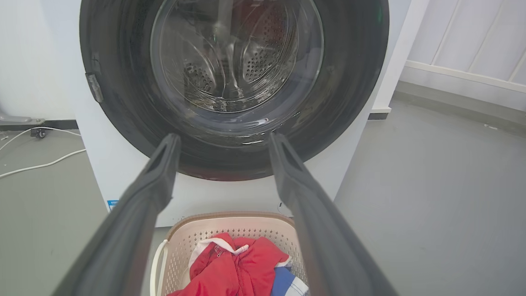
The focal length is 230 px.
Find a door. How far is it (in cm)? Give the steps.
Location: (126, 80)
Opposite edges: (85, 73), (380, 73)
Span in the image = 380 - 85 = 295 px
True span ≈ 48.7 cm
Distance = focal length × true span / span in the image = 230 × 48.7 / 295 = 38.0 cm
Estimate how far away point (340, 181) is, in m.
0.595
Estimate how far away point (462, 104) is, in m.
1.333
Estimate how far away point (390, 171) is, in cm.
88.6
